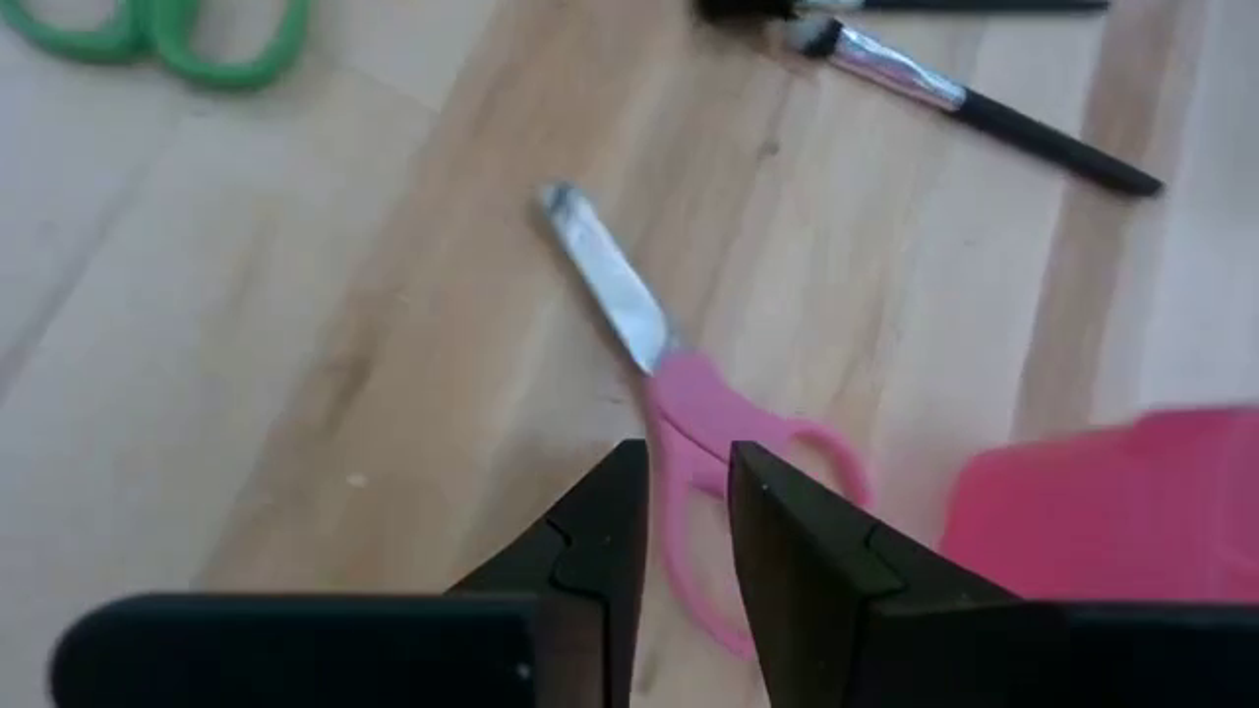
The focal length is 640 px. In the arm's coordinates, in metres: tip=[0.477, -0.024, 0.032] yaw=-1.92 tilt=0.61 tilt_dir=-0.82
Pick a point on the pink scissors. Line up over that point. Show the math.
Pink scissors: pixel (701, 415)
Where the gripper would land: (621, 468)
Error right in the image ≈ 0.016 m
Error up in the image ≈ 0.011 m
Image right, in the arm's axes = (cos(yaw), sin(yaw)) = (cos(-1.92), sin(-1.92)) = (-0.342, -0.940)
Image up, in the arm's axes = (-sin(yaw), cos(yaw)) = (0.940, -0.342)
Move = error right · image right + error up · image up = 0.016 · (-0.342, -0.940) + 0.011 · (0.940, -0.342) = (0.005, -0.019) m
Target = tip + move = (0.477, -0.024) + (0.005, -0.019) = (0.482, -0.043) m
Length of the move = √(0.005² + (-0.019)²) = 0.01965 m
Lined up before the move (within 0.02 m)? 0.01965 < 0.02, so yes
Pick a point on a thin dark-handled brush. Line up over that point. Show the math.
Thin dark-handled brush: pixel (823, 38)
Where the gripper would land: (621, 468)
Error right in the image ≈ 0.055 m
Error up in the image ≈ 0.118 m
Image right, in the arm's axes = (cos(yaw), sin(yaw)) = (cos(-1.92), sin(-1.92)) = (-0.342, -0.940)
Image up, in the arm's axes = (-sin(yaw), cos(yaw)) = (0.940, -0.342)
Move = error right · image right + error up · image up = 0.055 · (-0.342, -0.940) + 0.118 · (0.940, -0.342) = (0.092, -0.092) m
Target = tip + move = (0.477, -0.024) + (0.092, -0.092) = (0.569, -0.116) m
Length of the move = √(0.092² + (-0.092)²) = 0.130 m
Lined up before the move (within 0.02 m)? 0.130 ≥ 0.02, so no
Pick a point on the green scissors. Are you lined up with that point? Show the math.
Green scissors: pixel (138, 32)
Where the gripper would land: (621, 468)
Error right in the image ≈ -0.105 m
Error up in the image ≈ 0.085 m
Image right, in the arm's axes = (cos(yaw), sin(yaw)) = (cos(-1.92), sin(-1.92)) = (-0.342, -0.940)
Image up, in the arm's axes = (-sin(yaw), cos(yaw)) = (0.940, -0.342)
Move = error right · image right + error up · image up = -0.105 · (-0.342, -0.940) + 0.085 · (0.940, -0.342) = (0.116, 0.070) m
Target = tip + move = (0.477, -0.024) + (0.116, 0.070) = (0.593, 0.046) m
Length of the move = √(0.116² + 0.070²) = 0.135 m
Lined up (within 0.02 m)? 0.135 ≥ 0.02, so no
